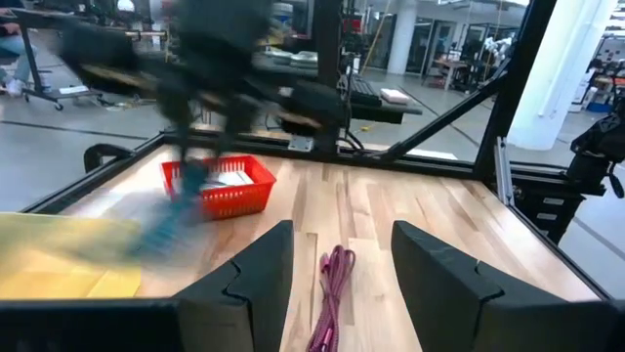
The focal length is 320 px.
So how far away from us is the surface at (230, 230) in this picture?
A) 27.7 centimetres
B) 17.3 centimetres
C) 70.8 centimetres
D) 44.3 centimetres
Answer: D
So how far away from us is the surface at (529, 236) in this picture?
A) 52.0 centimetres
B) 26.8 centimetres
Answer: A
So how far away from us is the surface at (348, 158) in this picture?
A) 123.5 centimetres
B) 71.0 centimetres
Answer: B
